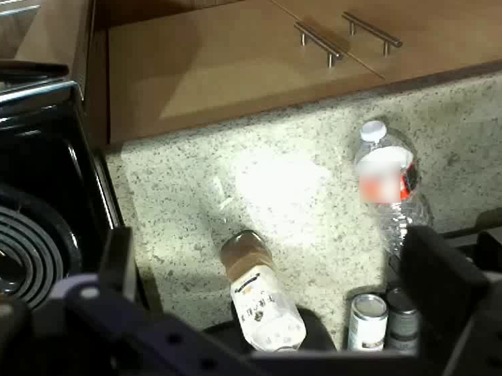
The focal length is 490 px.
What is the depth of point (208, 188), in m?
0.63
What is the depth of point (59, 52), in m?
0.62
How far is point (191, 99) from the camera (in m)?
0.74
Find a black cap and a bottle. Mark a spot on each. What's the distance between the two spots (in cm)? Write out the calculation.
Black cap: at (3, 272), depth ≈ 57.7 cm
Bottle: at (266, 310), depth ≈ 56.4 cm
Gap in the image plane ≈ 30.8 cm
Depth gap = 57.7 - 56.4 = 1.3 cm
Distance = √(gap in the image plane² + depth gap²) = √(30.8² + 1.3²) = 30.8 cm
